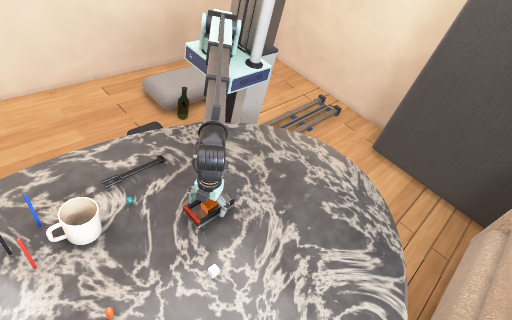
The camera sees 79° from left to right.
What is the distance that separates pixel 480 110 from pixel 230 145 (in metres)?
1.838

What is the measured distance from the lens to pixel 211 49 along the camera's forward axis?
46.30 inches

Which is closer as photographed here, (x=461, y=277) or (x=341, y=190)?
(x=341, y=190)

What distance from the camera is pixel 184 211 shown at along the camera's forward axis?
37.01 inches

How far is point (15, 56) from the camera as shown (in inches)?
82.95

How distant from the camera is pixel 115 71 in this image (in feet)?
8.867

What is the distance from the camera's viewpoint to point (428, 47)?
8.227 feet

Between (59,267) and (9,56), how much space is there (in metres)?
1.995

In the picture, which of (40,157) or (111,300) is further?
(40,157)

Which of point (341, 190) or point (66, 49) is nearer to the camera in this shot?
point (341, 190)

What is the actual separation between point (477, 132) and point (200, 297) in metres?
2.211

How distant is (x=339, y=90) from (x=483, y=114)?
4.536 feet

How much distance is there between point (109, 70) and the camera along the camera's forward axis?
2657mm

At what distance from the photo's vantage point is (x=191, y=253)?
0.874 m

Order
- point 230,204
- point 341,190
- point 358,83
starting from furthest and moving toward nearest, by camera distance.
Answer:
point 358,83, point 341,190, point 230,204

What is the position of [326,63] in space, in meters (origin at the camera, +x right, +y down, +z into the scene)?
(0.726, -0.994, 3.209)

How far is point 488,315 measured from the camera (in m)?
1.334

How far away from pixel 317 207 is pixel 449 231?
5.662 ft

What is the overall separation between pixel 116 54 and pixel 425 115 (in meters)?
2.518

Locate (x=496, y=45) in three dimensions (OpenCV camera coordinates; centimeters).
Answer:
(146.3, -69.7, 189.6)

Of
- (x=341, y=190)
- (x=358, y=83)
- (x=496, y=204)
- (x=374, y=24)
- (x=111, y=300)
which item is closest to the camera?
(x=111, y=300)

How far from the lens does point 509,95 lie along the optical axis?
1.945 metres

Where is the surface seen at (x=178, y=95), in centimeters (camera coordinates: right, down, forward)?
(-62.1, -51.7, 249.6)
